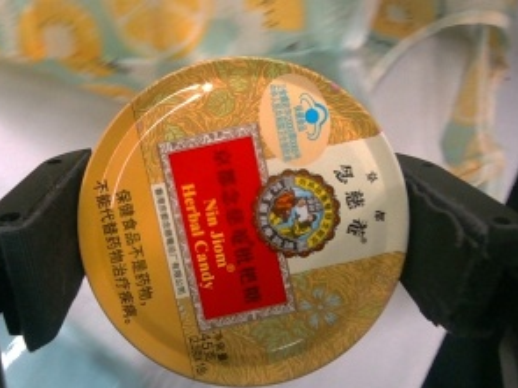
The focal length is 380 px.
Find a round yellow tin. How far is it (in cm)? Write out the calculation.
Location: (243, 202)
Edges: (79, 222), (406, 222)
Size in pixels = 406 - 79 = 327 px
Actual size ≈ 6.8 cm
Distance from the camera = focal length × actual size / size in pixels = 380 × 6.8 / 327 = 7.9 cm
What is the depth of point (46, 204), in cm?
7.4
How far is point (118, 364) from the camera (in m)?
0.198
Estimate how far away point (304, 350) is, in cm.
8.0
